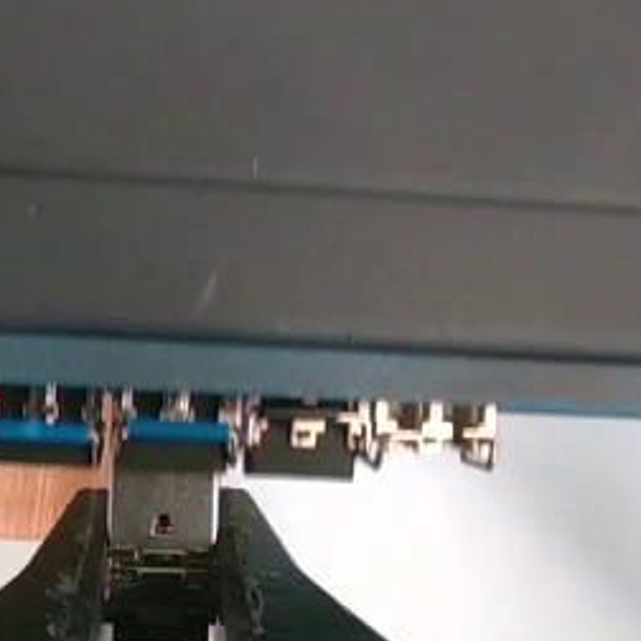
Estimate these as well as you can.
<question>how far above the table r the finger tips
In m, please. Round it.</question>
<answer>About 0.26 metres.</answer>
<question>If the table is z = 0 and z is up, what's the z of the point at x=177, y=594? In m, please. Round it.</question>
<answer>About 0.29 metres.</answer>
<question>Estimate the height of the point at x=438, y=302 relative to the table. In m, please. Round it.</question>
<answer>About 0.31 metres.</answer>
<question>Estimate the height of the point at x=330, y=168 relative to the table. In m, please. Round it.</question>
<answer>About 0.31 metres.</answer>
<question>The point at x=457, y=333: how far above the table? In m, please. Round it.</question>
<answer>About 0.31 metres.</answer>
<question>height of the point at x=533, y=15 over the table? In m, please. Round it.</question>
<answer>About 0.31 metres.</answer>
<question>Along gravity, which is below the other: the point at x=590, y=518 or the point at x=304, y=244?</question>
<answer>The point at x=590, y=518.</answer>
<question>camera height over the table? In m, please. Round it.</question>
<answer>About 0.41 metres.</answer>
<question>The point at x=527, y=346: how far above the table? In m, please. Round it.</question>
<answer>About 0.31 metres.</answer>
